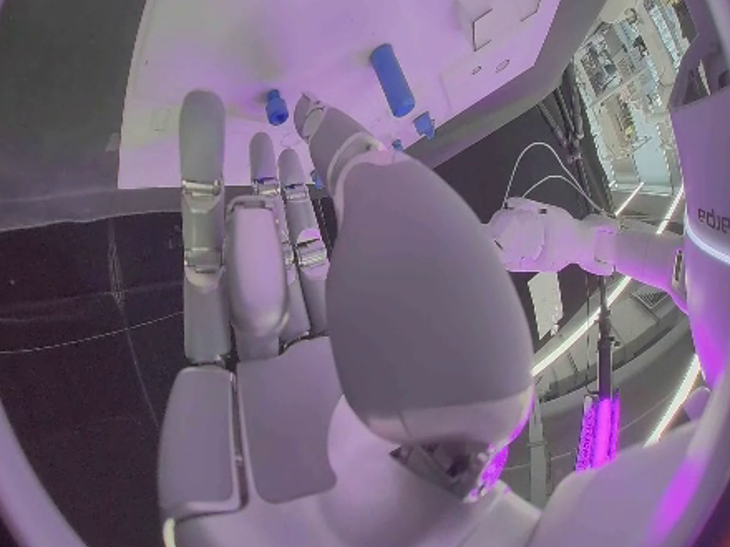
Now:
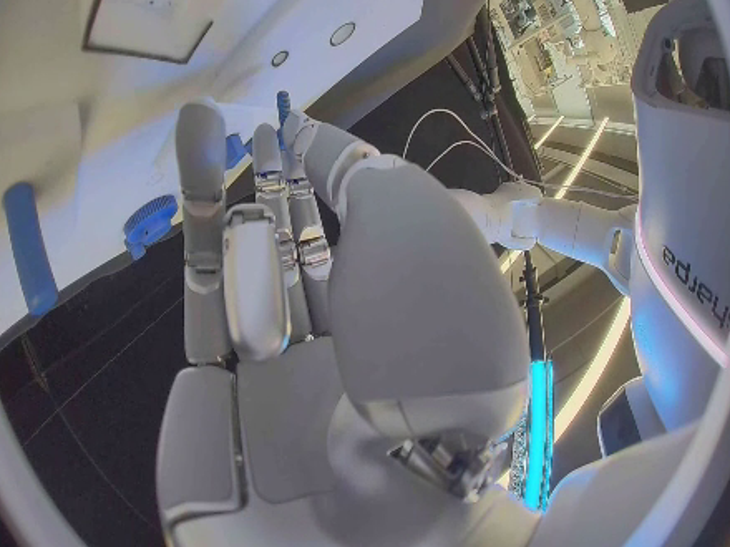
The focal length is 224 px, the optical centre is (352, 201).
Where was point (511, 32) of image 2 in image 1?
[593, 88]
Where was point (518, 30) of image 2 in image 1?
[599, 87]
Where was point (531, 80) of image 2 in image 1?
[612, 141]
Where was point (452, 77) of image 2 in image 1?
[542, 123]
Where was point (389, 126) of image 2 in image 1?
[487, 162]
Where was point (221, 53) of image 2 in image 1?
[463, 54]
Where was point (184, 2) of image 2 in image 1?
[492, 25]
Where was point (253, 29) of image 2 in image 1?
[479, 47]
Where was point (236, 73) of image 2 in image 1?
[457, 69]
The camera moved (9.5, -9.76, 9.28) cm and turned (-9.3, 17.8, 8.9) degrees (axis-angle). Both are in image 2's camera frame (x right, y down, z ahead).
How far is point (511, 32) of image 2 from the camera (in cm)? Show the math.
In image 1: (593, 88)
Lens distortion: too large to triangulate
Depth: about 259.8 cm
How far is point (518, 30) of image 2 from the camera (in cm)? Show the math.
In image 1: (599, 87)
Lens distortion: too large to triangulate
Depth: about 253.4 cm
